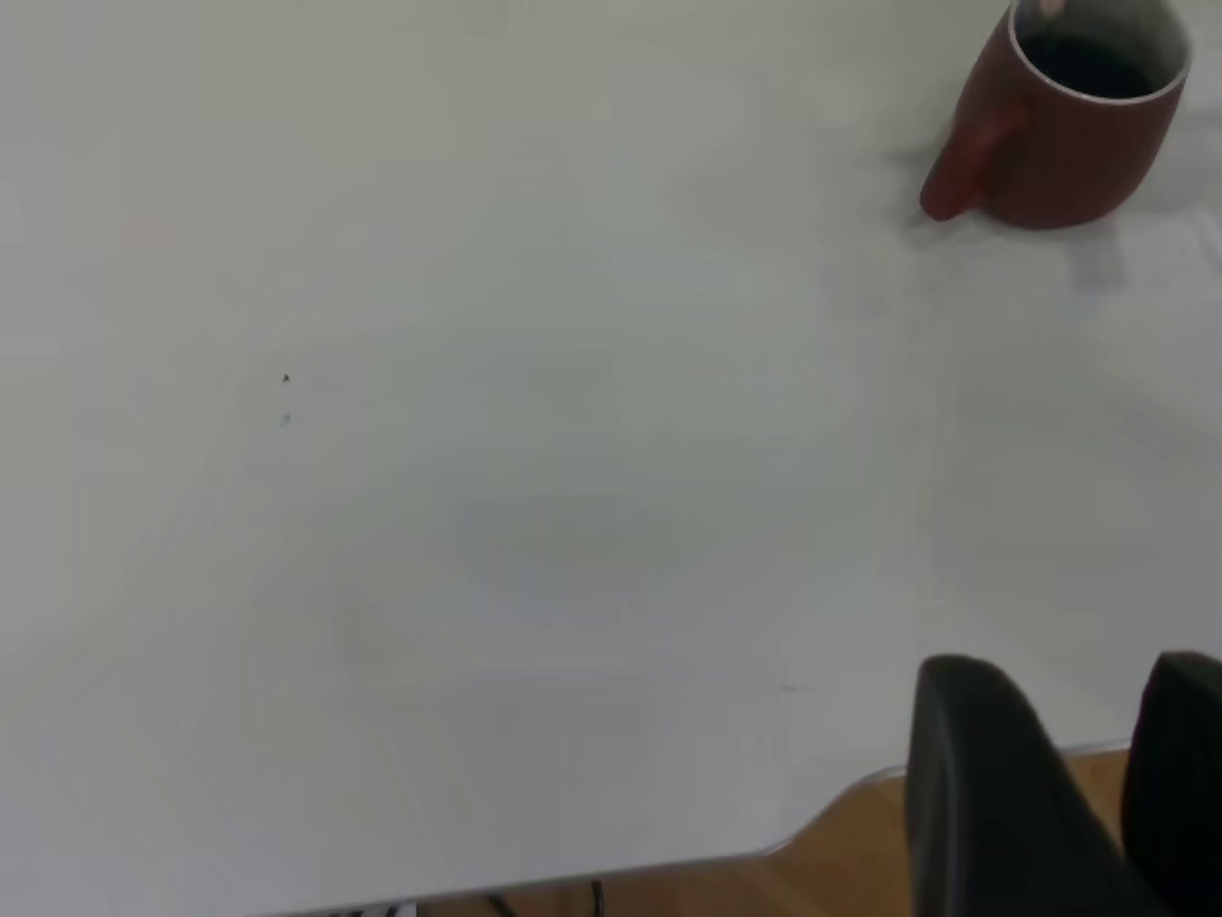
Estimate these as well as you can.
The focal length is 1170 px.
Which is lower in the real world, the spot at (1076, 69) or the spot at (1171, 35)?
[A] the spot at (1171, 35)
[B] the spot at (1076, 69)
[B]
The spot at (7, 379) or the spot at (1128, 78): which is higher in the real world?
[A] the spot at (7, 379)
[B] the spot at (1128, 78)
[B]
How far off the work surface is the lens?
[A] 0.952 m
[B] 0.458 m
[B]
